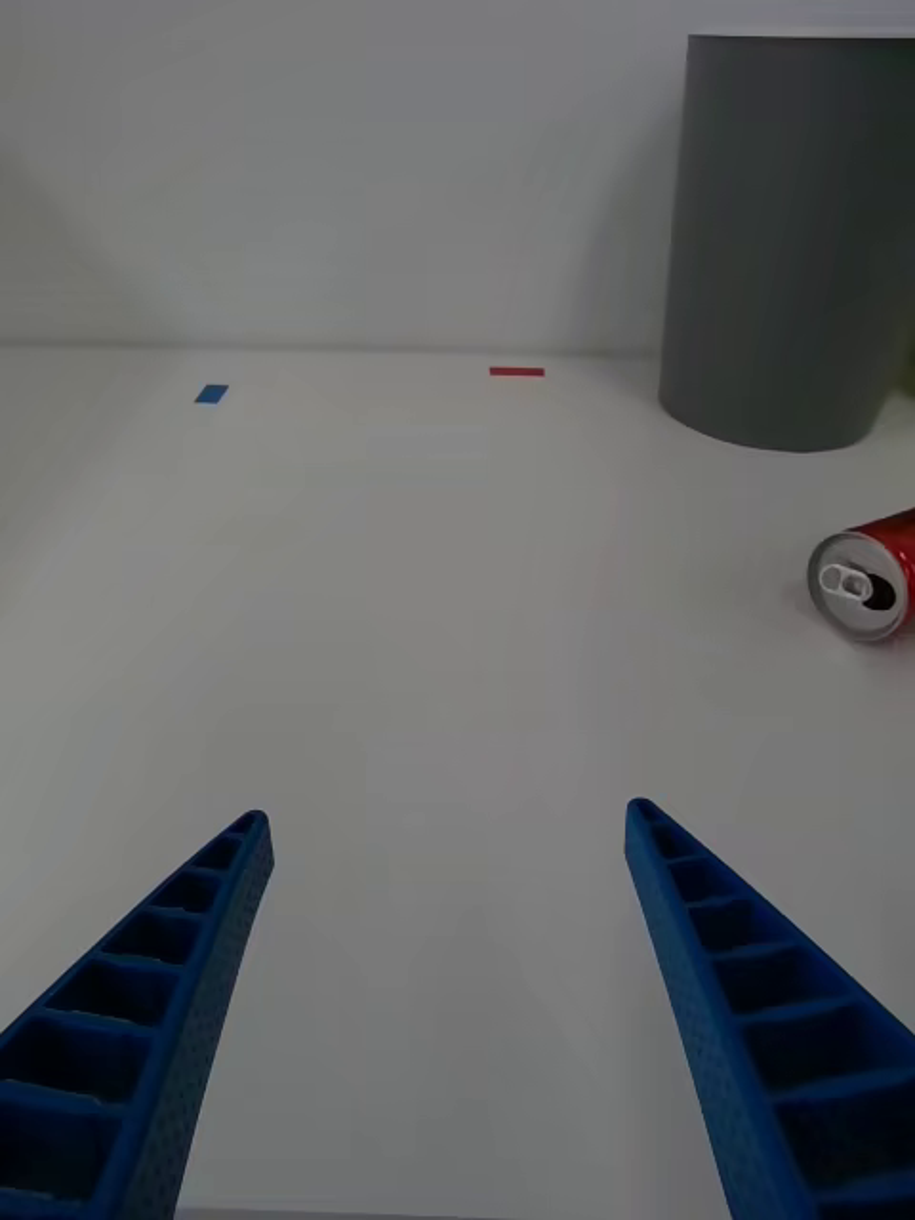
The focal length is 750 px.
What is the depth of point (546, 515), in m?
0.442
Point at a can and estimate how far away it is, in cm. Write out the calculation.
Location: (866, 582)
Opposite edges: (861, 527), (861, 639)
Apparent size = 639 - 527 = 112 px
Real size ≈ 5.4 cm
Depth = focal length × real size / apparent size = 750 × 5.4 / 112 = 36.2 cm
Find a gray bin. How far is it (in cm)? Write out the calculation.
Location: (792, 277)
Opposite edges: (780, 449), (811, 36)
Apparent size = √((811 - 780)² + (449 - 36)²) = 414 px
Real size ≈ 22.9 cm
Depth = focal length × real size / apparent size = 750 × 22.9 / 414 = 41.5 cm
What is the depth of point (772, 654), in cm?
34.8
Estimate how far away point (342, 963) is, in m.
0.231
